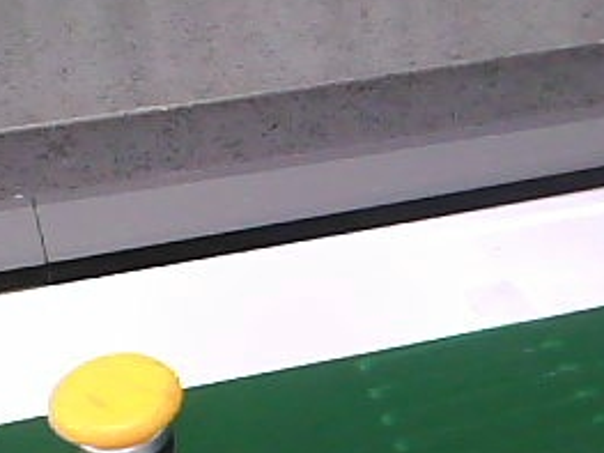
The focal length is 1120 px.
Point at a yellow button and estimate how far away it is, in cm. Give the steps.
Position in the image: (113, 401)
Edge pixels: (51, 402), (180, 402)
Size in pixels = 180 - 51 = 129 px
True size ~ 3.6 cm
Distance = focal length * true size / size in pixels = 1120 * 3.6 / 129 = 31.3 cm
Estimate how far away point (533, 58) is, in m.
0.601
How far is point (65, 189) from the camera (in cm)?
58.8
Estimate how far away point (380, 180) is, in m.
0.638
